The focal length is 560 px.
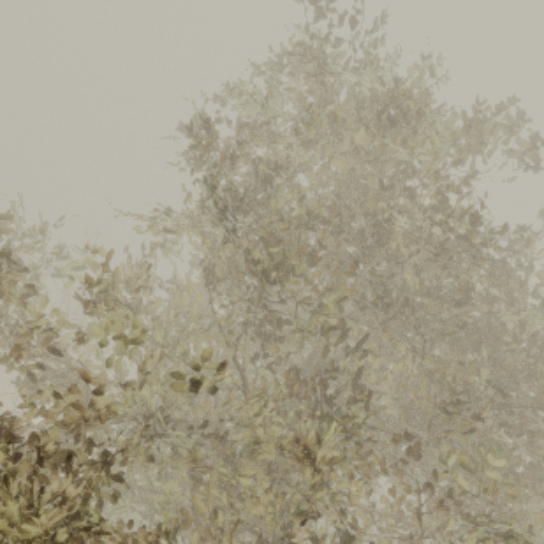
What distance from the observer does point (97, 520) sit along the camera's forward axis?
3.75m

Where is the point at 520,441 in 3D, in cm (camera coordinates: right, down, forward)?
(458, 309, 961)

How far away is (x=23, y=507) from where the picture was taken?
2.87 metres

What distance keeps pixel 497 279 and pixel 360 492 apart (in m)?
3.79

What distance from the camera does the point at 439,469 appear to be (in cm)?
714

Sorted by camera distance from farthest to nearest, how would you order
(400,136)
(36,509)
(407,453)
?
(400,136) > (407,453) > (36,509)

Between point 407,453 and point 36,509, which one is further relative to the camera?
point 407,453

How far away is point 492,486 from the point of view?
480 centimetres

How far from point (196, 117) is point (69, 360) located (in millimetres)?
4032

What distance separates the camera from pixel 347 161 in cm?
620

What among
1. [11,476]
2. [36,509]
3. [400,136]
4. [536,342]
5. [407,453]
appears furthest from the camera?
[536,342]

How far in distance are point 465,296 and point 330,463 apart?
3401 millimetres

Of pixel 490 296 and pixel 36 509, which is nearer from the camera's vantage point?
pixel 36 509

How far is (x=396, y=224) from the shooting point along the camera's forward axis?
5.54 m

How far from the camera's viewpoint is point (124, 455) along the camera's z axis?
445 centimetres

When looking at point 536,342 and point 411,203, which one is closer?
point 411,203

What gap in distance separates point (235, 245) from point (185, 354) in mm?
1370

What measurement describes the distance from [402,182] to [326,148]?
1141 millimetres

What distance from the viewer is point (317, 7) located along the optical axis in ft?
20.7

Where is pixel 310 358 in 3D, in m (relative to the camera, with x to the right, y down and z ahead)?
(0.60, 1.28, 8.12)

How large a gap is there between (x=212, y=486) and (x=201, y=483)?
57 centimetres

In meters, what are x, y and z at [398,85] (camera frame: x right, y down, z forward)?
(1.41, -1.98, 6.28)

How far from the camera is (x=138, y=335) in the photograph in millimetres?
3263
